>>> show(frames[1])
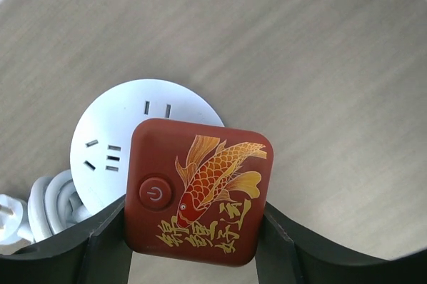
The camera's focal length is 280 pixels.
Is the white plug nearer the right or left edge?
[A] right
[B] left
B
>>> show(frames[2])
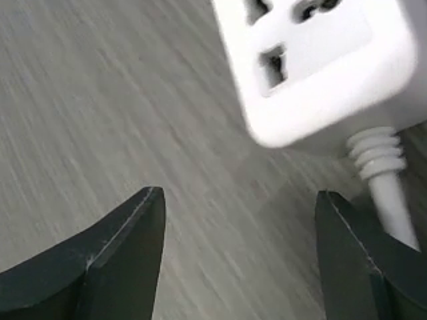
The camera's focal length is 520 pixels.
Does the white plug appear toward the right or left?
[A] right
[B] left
A
